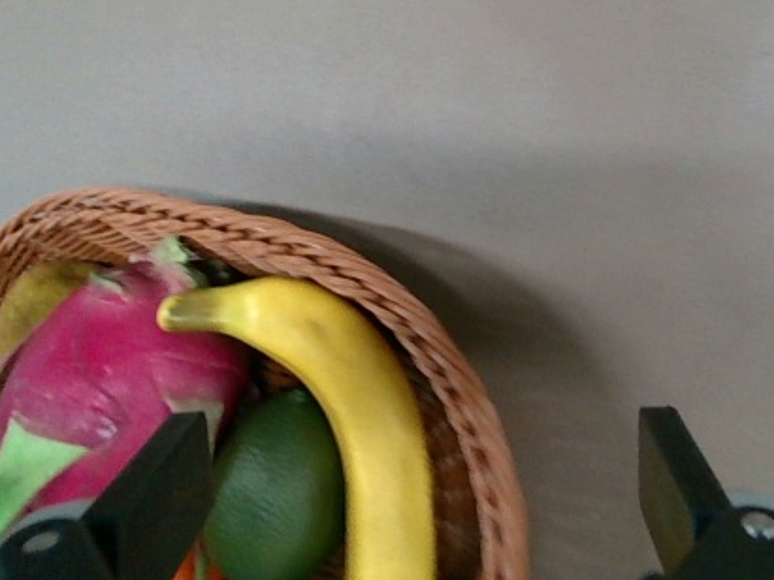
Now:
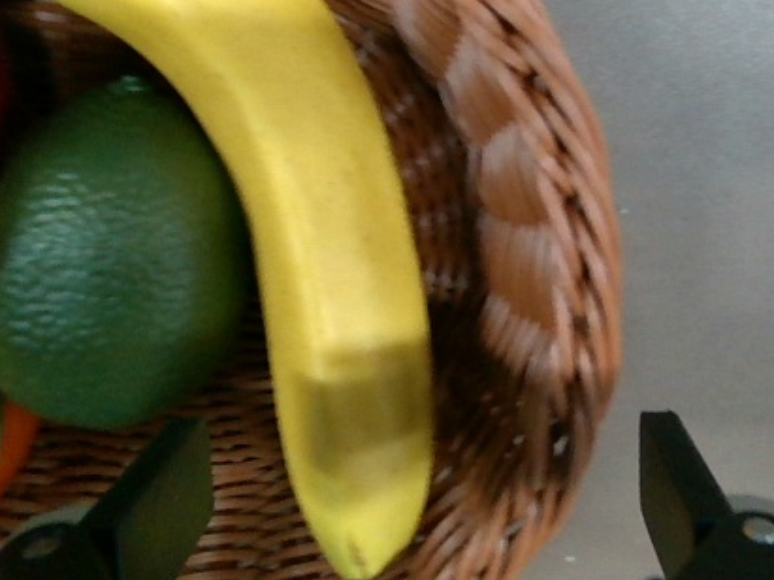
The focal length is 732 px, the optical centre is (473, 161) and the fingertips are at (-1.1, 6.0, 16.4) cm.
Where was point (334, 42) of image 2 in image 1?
[396, 394]
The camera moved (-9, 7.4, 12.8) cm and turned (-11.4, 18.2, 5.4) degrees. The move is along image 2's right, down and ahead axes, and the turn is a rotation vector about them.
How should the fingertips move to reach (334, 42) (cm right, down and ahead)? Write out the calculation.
In image 1: (396, 394)
Lens distortion: small
Corrected for the turn = (396, 394) rotated by (11.4, -18.2, -5.4) degrees = (170, 270)
Parallax in y = 270 - 42 = 228 px
Pixels from centre = 270 - 161 = 109 px
Depth = (focal length × move down - pixels from centre × move ahead) / parallax = (732 × 7.4 - 109 × 12.8) / 228 = (5416.8 - 1395.2) / 228 = 4021.6 / 228 = 17.6 cm
Right of the camera = (x - centre x) × depth / focal length = (334 - 473) × 17.6 / 732 = -3.3 cm
Down from the camera = (y - centre y) × depth / focal length = (42 - 161) × 17.6 / 732 = -2.9 cm
From the fingertips = (right, down, depth) - fingertips = (-3.3, -2.9, 17.6) - (-1.1, 6.0, 16.4) = (-2.2, -8.9, 1.2) cm
If I closed now, would that point be between the fingertips? no
